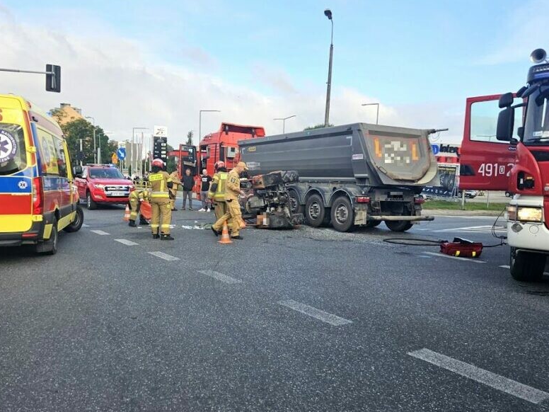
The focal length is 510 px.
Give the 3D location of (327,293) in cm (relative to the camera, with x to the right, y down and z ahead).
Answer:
(61, 101, 585)

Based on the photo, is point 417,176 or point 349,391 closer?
point 349,391

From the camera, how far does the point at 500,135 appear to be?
22.0 feet

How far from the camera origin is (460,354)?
12.8ft

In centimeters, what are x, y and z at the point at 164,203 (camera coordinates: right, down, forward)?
(-235, -5, 1071)

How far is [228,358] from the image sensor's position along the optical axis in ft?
12.1

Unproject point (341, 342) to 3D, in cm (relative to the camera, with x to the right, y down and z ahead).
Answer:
(54, 111, 411)

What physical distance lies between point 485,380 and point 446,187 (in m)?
28.0

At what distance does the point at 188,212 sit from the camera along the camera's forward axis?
18.8 meters

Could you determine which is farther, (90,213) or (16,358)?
(90,213)

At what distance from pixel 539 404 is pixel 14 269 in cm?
660

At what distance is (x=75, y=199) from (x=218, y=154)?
9341 mm

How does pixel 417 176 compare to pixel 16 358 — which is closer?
pixel 16 358

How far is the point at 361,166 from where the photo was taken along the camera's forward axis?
12.3 m

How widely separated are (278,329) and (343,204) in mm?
8688

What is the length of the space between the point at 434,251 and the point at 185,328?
21.5 feet

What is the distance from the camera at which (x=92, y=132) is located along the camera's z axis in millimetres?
72645

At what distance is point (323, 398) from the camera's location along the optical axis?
306 centimetres

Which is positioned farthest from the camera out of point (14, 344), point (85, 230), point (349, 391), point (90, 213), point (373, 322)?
point (90, 213)

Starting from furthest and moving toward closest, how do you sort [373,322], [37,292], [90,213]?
[90,213]
[37,292]
[373,322]

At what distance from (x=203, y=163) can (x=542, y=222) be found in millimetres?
16540

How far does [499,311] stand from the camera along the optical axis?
17.1 feet

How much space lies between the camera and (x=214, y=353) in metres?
3.79
